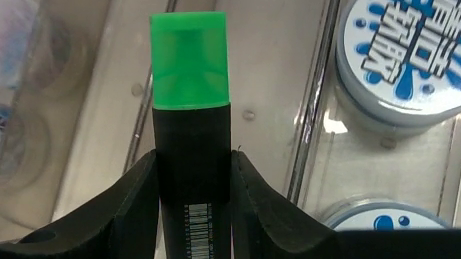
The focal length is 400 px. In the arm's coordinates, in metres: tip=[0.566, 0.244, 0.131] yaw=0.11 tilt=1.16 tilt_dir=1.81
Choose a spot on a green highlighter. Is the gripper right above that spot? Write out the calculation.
Green highlighter: pixel (191, 105)
Going straight down, the gripper lands at: (196, 161)
Offset right in the picture ≈ 0.007 m
Offset up in the picture ≈ 0.015 m
Picture right, in the arm's axes = (cos(yaw), sin(yaw)) = (cos(0.11), sin(0.11)) = (0.994, 0.110)
Picture up, in the arm's axes = (-sin(yaw), cos(yaw)) = (-0.110, 0.994)
Move = offset right × picture right + offset up × picture up = 0.007 × (0.994, 0.110) + 0.015 × (-0.110, 0.994) = (0.005, 0.016) m
Goal = tip + move = (0.566, 0.244) + (0.005, 0.016) = (0.571, 0.260) m
Distance to move = √(0.005² + 0.016²) = 0.017 m
Lined up (within 0.02 m)? 0.017 < 0.02, so yes
